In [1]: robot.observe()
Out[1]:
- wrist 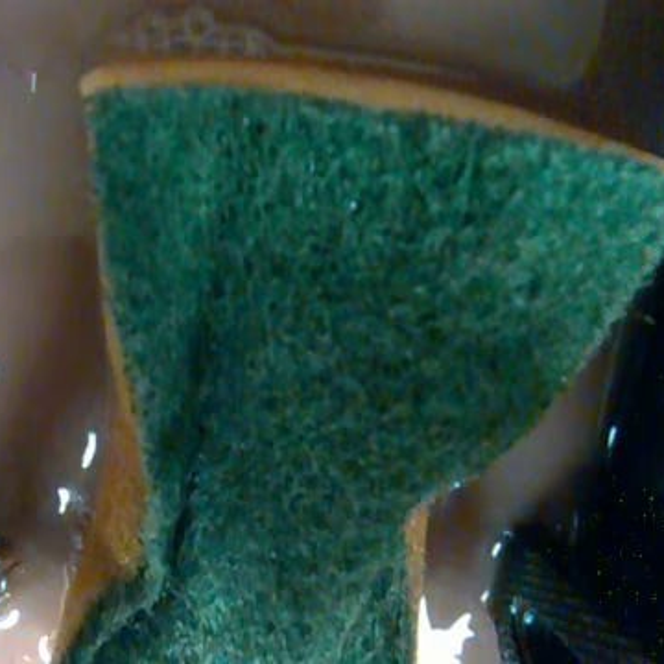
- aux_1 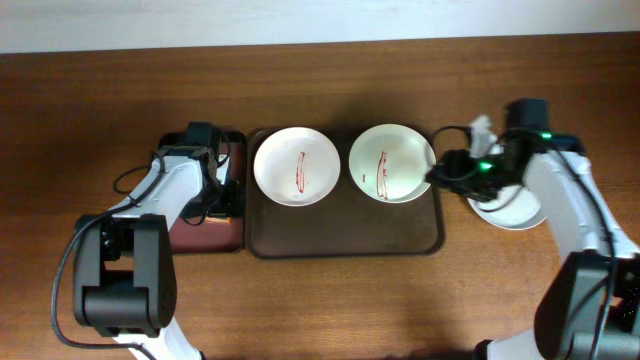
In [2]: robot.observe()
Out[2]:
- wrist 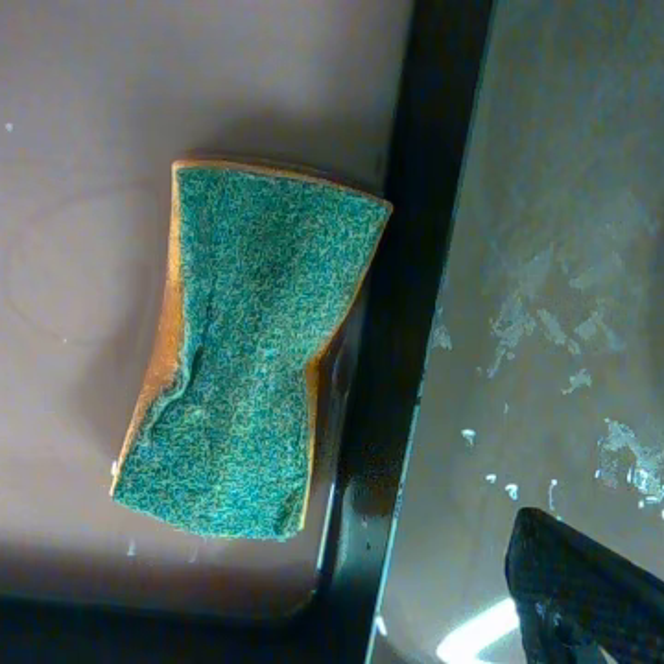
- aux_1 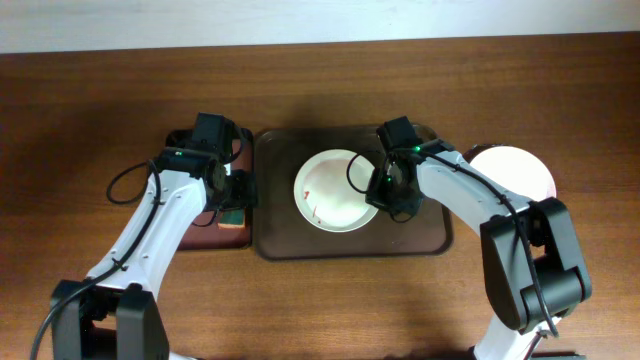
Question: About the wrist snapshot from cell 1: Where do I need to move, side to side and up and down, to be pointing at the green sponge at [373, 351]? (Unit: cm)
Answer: Right by 1.7 cm, up by 3.8 cm.

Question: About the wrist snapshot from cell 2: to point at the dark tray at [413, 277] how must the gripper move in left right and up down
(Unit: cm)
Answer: Right by 4.4 cm, up by 1.7 cm.

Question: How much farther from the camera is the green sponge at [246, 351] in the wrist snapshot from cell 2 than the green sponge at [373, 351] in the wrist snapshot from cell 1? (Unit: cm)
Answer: 7.1 cm.

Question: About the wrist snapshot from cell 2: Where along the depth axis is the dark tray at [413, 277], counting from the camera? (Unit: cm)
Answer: About 15.4 cm.

